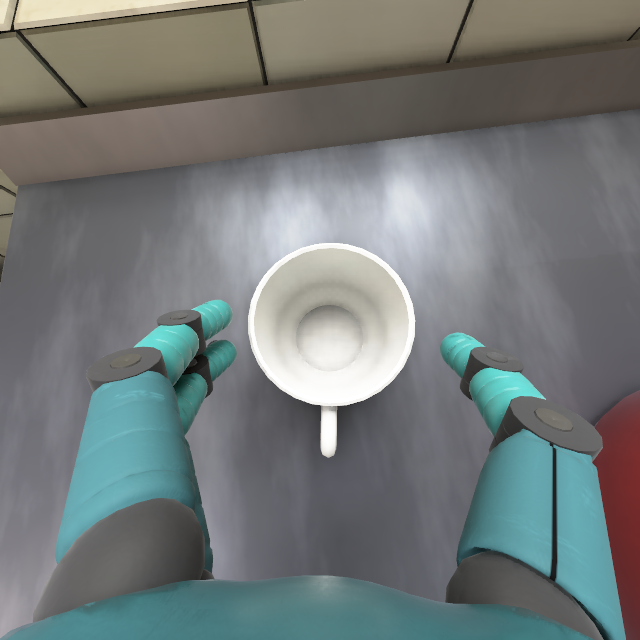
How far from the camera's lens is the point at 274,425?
174 millimetres

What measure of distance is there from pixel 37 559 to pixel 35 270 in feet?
0.69

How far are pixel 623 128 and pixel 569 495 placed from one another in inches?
13.93

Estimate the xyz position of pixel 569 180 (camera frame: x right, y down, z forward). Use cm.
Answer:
(21.7, -12.1, 21.2)

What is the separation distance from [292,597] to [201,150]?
0.28 meters

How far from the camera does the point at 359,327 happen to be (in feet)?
0.61

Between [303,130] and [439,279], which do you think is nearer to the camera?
[439,279]

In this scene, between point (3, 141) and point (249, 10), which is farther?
point (3, 141)

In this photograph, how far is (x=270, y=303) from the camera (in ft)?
0.48

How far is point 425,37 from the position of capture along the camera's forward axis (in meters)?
0.18

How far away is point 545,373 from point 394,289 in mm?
143

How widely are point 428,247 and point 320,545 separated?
228 mm

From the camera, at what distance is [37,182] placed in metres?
0.23

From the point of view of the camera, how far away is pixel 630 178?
211 mm

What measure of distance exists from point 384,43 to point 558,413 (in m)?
0.26

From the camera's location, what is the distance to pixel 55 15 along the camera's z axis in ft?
0.51

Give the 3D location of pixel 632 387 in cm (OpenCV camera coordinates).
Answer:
(22.2, 4.8, 17.3)

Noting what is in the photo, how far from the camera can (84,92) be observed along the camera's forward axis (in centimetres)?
19.2

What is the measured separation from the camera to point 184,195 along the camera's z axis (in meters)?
0.22

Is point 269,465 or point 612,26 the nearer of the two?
point 269,465

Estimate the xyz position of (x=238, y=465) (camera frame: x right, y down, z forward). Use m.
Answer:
(-0.057, 0.101, 0.169)
